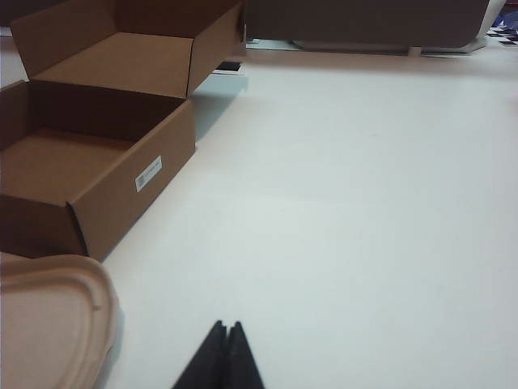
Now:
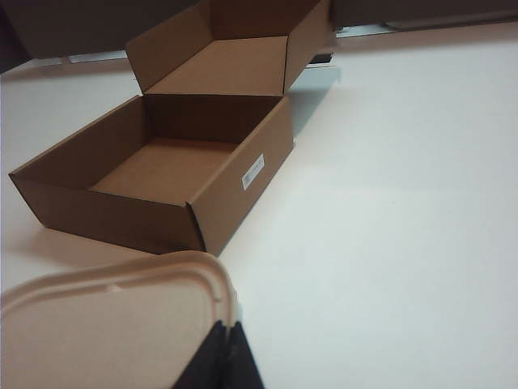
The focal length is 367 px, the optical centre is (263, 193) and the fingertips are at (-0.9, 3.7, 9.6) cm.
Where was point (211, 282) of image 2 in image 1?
[91, 288]
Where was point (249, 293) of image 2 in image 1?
[133, 299]
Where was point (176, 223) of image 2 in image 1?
[55, 224]
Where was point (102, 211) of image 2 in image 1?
out of view
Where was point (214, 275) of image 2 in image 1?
[95, 280]
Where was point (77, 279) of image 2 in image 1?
out of view
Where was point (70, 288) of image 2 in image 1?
out of view
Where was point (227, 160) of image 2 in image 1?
[119, 159]
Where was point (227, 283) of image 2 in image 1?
[109, 289]
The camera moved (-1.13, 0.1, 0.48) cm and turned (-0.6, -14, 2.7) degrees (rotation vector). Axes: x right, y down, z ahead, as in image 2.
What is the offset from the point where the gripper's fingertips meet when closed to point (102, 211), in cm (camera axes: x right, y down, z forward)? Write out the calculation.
Same point in image 1: out of view, so can't triangulate
Depth ≈ 30.8 cm
Right of the camera = (x − centre x) × depth / focal length = (102 − 263) × 30.8 / 367 = -13.5 cm
Down from the camera = (y − centre y) × depth / focal length = (211 − 193) × 30.8 / 367 = 1.5 cm
From the fingertips = (right, down, depth) − fingertips = (-13.5, 1.5, 30.8) − (-0.9, 3.7, 9.6) = (-12.6, -2.2, 21.2) cm
If I closed now, would that point be between the fingertips? no
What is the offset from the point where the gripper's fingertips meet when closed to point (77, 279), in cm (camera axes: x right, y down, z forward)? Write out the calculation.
Same point in image 1: out of view, so can't triangulate
Depth ≈ 29.3 cm
Right of the camera = (x − centre x) × depth / focal length = (77 − 263) × 29.3 / 367 = -14.8 cm
Down from the camera = (y − centre y) × depth / focal length = (279 − 193) × 29.3 / 367 = 6.9 cm
From the fingertips = (right, down, depth) − fingertips = (-14.8, 6.9, 29.3) − (-0.9, 3.7, 9.6) = (-13.9, 3.2, 19.7) cm
If I closed now, would that point be between the fingertips? no
